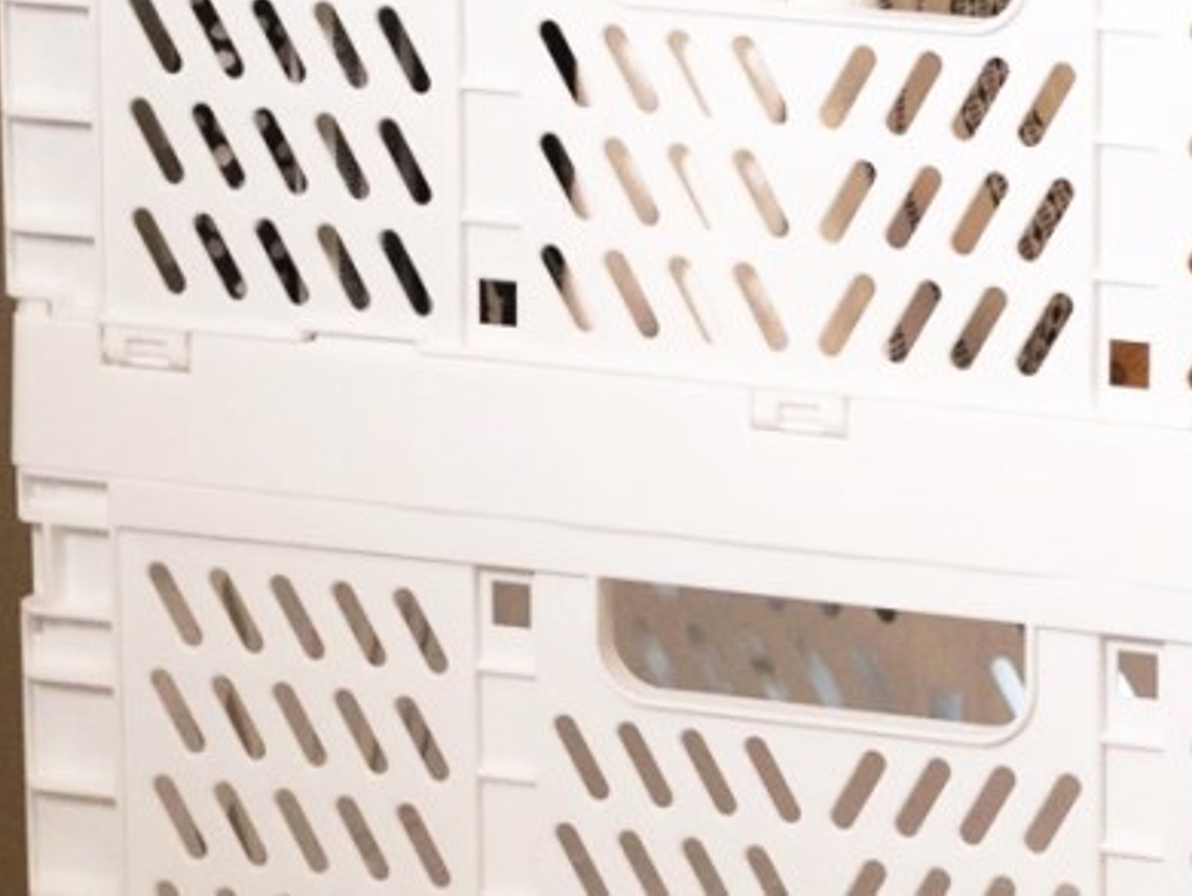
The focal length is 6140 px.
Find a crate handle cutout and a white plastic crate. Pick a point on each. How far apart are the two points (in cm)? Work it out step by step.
Crate handle cutout: at (817, 655), depth ≈ 139.8 cm
White plastic crate: at (1046, 151), depth ≈ 124.3 cm
Difference across the image ≈ 12.8 cm
Depth difference = 139.8 − 124.3 = 15.5 cm
Total distance = √(difference across the image² + depth difference²) = √(12.8² + 15.5²) = 20.1 cm
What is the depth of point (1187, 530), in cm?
124.6
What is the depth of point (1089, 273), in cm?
124.7
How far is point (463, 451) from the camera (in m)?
1.299
